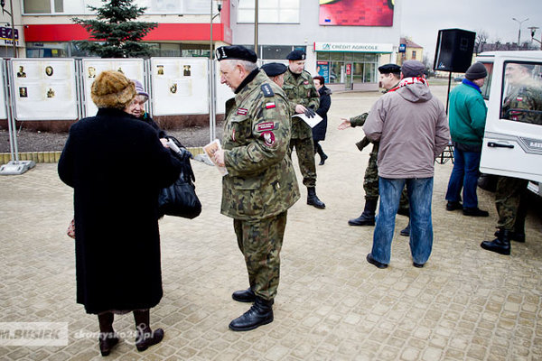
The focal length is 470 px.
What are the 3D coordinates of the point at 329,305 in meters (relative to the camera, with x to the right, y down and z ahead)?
(0.47, 1.01, 3.84)

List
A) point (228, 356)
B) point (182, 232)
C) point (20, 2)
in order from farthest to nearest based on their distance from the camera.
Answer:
point (20, 2) > point (182, 232) > point (228, 356)

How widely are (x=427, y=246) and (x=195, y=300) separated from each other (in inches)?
89.3

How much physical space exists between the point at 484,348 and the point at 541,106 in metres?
2.86

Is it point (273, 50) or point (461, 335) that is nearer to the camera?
point (461, 335)

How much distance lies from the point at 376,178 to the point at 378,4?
33983mm

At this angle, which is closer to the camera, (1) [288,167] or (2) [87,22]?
(1) [288,167]

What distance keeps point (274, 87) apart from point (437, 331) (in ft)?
6.94

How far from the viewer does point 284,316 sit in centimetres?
367

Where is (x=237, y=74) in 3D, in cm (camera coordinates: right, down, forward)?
(-23, -72, 321)

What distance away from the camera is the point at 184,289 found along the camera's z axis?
4.12 meters

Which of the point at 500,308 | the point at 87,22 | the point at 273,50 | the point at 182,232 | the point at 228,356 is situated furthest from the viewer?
the point at 273,50

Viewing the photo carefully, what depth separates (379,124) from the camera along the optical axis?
14.3ft

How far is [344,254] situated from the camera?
492 cm

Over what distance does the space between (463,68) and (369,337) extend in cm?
848

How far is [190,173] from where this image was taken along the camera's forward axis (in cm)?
352

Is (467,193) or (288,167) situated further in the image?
(467,193)

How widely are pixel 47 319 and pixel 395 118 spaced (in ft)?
10.9

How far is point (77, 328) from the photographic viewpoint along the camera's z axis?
3.46 meters

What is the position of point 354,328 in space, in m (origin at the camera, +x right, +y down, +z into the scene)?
(0.62, 1.09, 3.49)

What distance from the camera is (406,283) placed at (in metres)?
4.27

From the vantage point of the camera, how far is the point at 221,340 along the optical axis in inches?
131

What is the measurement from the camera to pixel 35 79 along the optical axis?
8.76 metres
